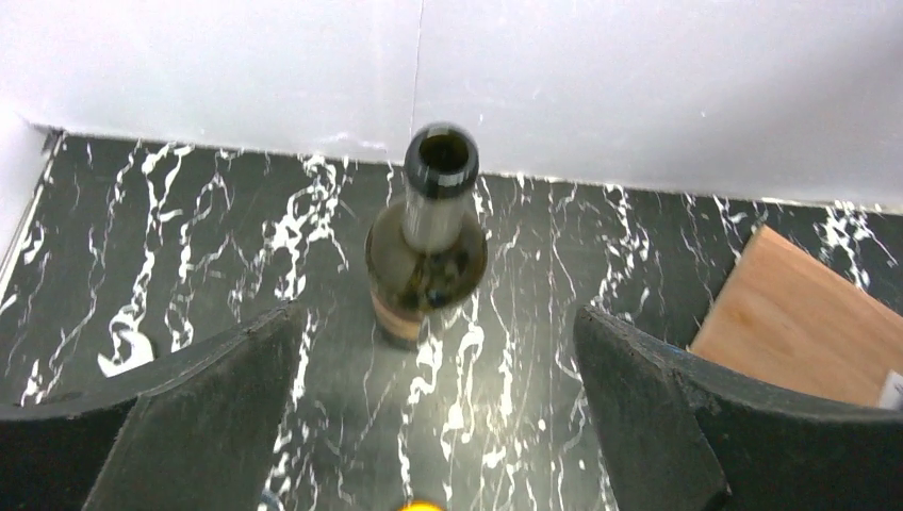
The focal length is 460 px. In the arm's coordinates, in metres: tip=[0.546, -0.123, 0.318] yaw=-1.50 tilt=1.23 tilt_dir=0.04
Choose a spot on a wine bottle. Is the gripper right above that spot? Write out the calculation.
Wine bottle: pixel (424, 236)
Going straight down, the gripper lands at: (407, 389)
Error right in the picture ≈ -0.001 m
Error up in the picture ≈ 0.051 m
Picture right, in the arm's axes = (cos(yaw), sin(yaw)) = (cos(-1.50), sin(-1.50)) = (0.071, -0.997)
Picture up, in the arm's axes = (-sin(yaw), cos(yaw)) = (0.997, 0.071)
Move = error right × picture right + error up × picture up = -0.001 × (0.071, -0.997) + 0.051 × (0.997, 0.071) = (0.051, 0.005) m
New position = tip + move = (0.546, -0.123) + (0.051, 0.005) = (0.597, -0.118) m
Distance to move = √(0.051² + 0.005²) = 0.051 m
Lined up (within 0.02 m)? 0.051 ≥ 0.02, so no
